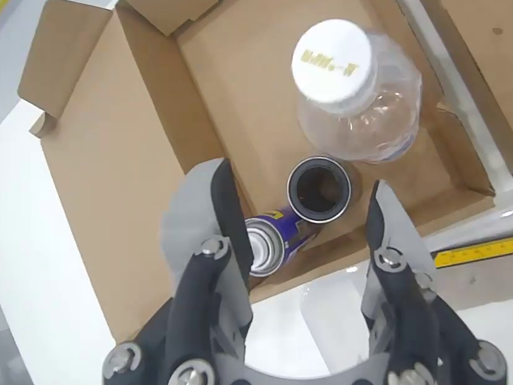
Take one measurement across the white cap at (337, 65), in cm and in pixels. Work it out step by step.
True size ≈ 2.9 cm
Edges: (292, 65), (374, 65)
Size in pixels = 374 − 292 = 82 px
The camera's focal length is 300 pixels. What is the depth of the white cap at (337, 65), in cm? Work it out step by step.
Depth = focal length × true size / size in pixels = 300 × 2.9 / 82 = 10.6 cm
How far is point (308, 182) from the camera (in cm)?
23.0
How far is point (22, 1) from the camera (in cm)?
168.6
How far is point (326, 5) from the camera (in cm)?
28.0
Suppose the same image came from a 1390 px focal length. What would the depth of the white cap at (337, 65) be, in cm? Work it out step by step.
Depth = focal length × true size / size in pixels = 1390 × 2.9 / 82 = 49.2 cm
